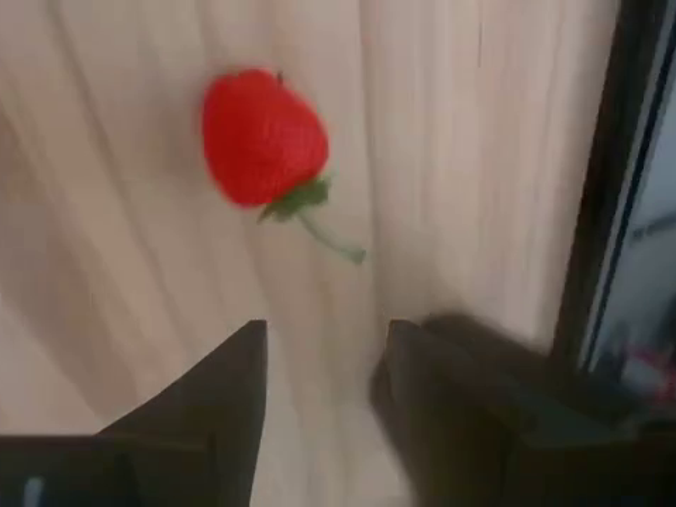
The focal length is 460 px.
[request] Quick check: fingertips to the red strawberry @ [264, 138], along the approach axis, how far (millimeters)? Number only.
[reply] 39
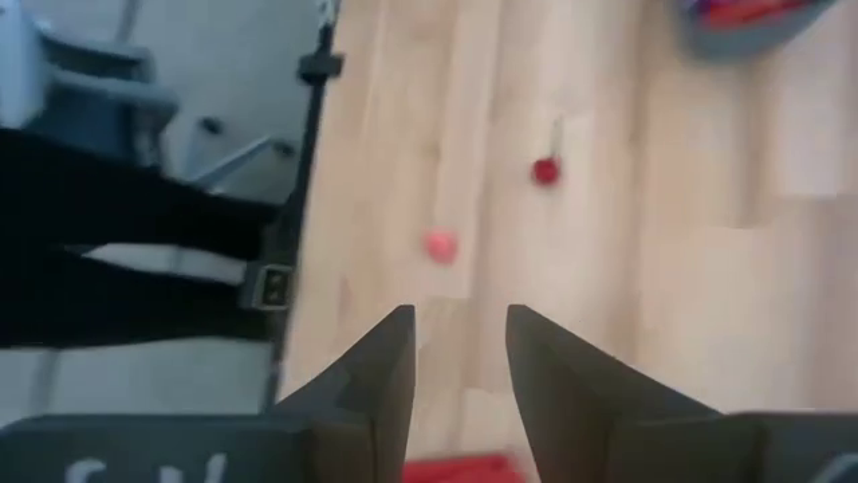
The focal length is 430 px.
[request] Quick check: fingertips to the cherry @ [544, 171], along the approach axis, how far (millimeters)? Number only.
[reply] 277
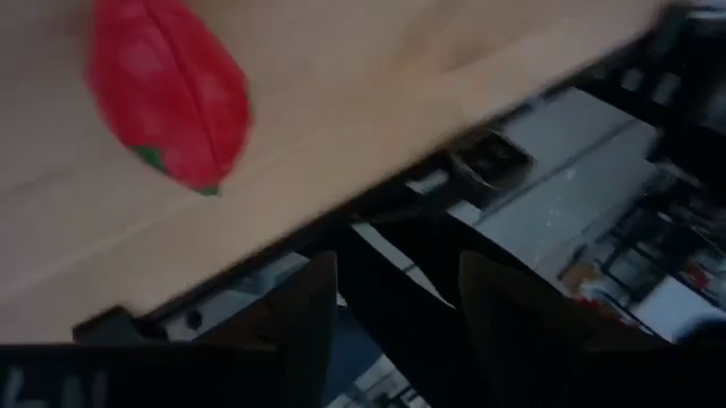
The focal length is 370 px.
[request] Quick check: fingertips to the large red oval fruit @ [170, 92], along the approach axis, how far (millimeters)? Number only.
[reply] 17
